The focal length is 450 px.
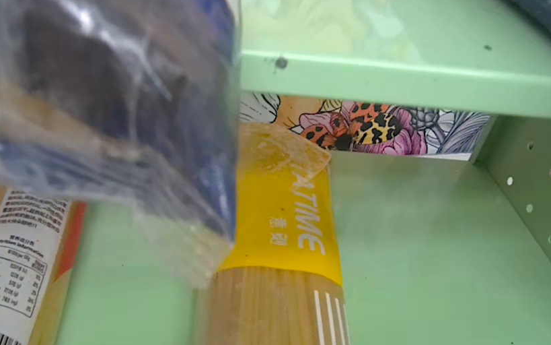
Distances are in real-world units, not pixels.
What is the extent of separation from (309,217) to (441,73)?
0.137m

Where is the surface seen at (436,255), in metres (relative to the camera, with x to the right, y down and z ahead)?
(0.103, 0.052, 0.299)

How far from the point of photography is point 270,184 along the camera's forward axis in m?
0.274

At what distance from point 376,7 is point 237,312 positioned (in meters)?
0.125

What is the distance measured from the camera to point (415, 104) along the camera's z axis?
0.133 m

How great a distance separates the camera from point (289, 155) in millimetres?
305

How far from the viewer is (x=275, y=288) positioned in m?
0.208

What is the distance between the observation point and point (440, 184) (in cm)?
36.5

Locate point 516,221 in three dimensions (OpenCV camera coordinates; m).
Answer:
(0.174, 0.035, 0.343)

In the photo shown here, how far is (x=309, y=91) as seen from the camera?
0.128m

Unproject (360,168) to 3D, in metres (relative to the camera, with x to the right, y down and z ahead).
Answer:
(0.065, -0.001, 0.362)

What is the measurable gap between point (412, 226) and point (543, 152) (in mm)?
102

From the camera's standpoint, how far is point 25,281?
0.631ft

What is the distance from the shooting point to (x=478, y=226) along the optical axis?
330 mm

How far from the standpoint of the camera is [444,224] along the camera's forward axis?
1.068 ft
